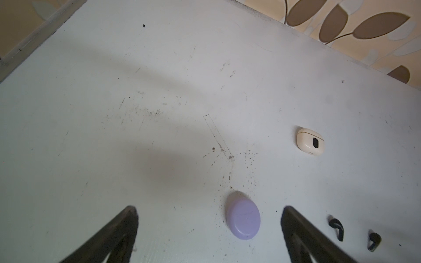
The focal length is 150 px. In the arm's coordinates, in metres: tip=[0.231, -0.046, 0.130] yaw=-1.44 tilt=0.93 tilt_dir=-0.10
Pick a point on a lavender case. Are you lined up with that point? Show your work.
Lavender case: at (243, 219)
Where the gripper would land if it went straight down: (183, 209)
Gap right in the image ~ 0.079 m
Gap up in the image ~ -0.012 m
Image right, in the arm's axes = (cos(yaw), sin(yaw)) = (cos(-1.44), sin(-1.44)) = (0.130, -0.991)
Image up, in the arm's axes = (-sin(yaw), cos(yaw)) = (0.991, 0.130)
Move = gap right * image right + gap up * image up = 0.079 * (0.130, -0.991) + (-0.012) * (0.991, 0.130) = (-0.002, -0.080) m
Goal = tip + move = (0.231, -0.046) + (-0.002, -0.080) = (0.229, -0.126) m
Length of the move = sqrt((-0.002)**2 + (-0.080)**2) = 0.080 m
Lined up (within 0.02 m)? 0.080 >= 0.02, so no
